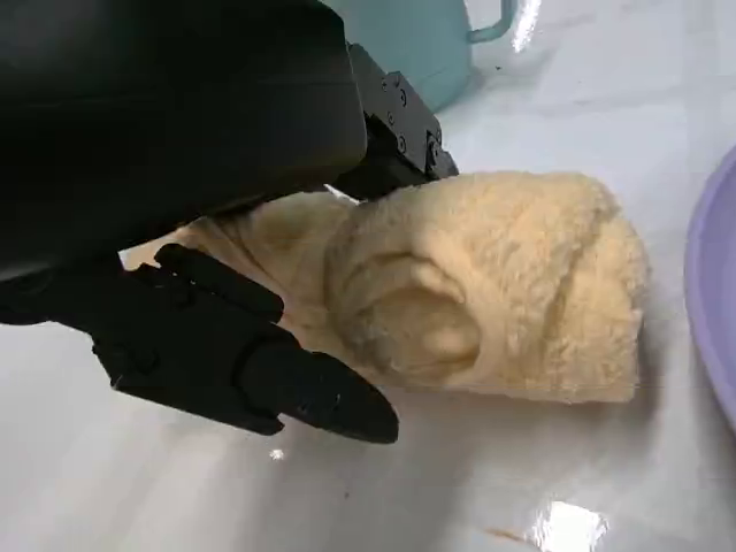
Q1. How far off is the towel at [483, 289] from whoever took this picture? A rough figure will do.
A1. 10 cm.

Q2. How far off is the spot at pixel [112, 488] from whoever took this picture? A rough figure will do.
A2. 19 cm.

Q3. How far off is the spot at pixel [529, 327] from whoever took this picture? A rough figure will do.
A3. 10 cm.

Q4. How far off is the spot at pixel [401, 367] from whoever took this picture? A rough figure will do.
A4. 12 cm.

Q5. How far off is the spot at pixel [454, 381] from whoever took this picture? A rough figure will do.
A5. 12 cm.

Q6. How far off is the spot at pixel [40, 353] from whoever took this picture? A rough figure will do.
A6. 30 cm.

